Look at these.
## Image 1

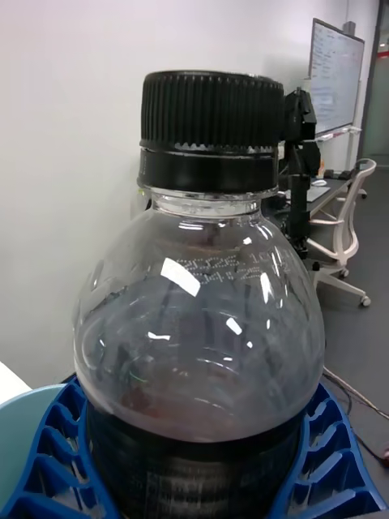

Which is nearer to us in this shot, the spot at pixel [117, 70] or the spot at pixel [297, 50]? The spot at pixel [117, 70]
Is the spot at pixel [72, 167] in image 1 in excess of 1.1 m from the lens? Yes
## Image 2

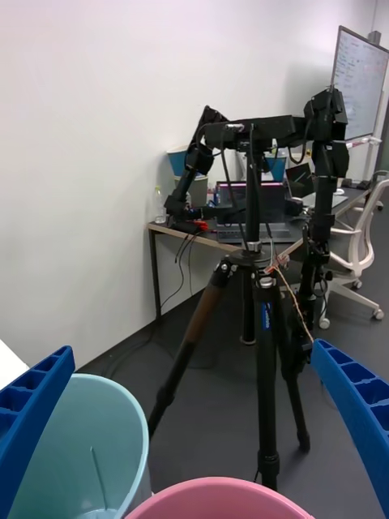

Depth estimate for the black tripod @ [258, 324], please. 0.69 m
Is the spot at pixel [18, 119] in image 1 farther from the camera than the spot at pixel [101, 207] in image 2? No
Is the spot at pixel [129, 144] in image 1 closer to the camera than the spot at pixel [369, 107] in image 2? Yes
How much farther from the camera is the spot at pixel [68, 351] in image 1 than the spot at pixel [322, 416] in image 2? 0.25 m
